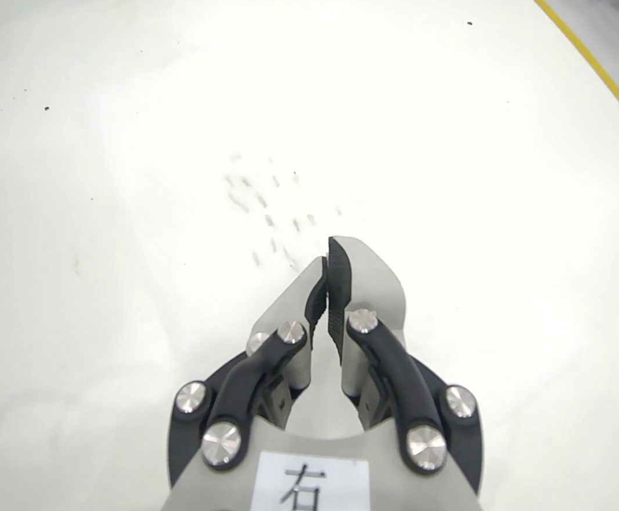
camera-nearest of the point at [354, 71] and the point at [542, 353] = point at [542, 353]
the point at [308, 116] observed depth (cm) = 19
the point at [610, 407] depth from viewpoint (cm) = 14
